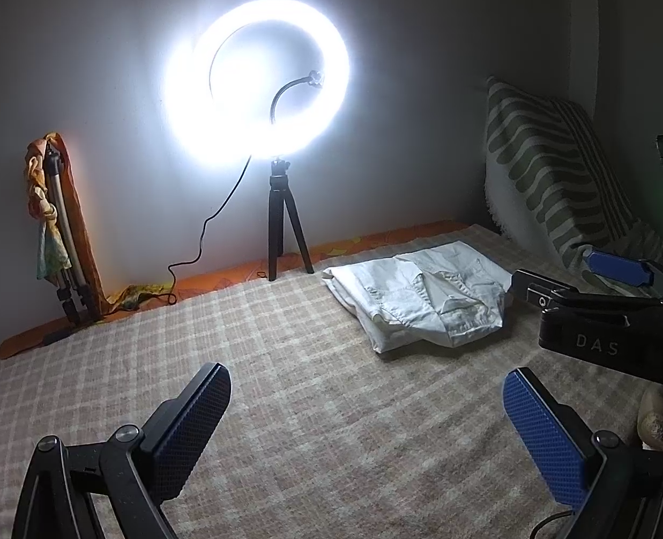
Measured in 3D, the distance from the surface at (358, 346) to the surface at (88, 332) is 46.0cm.
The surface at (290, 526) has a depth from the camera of 21.7cm.
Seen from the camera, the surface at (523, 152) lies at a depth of 66.8cm.
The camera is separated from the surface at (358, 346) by 42.6cm.
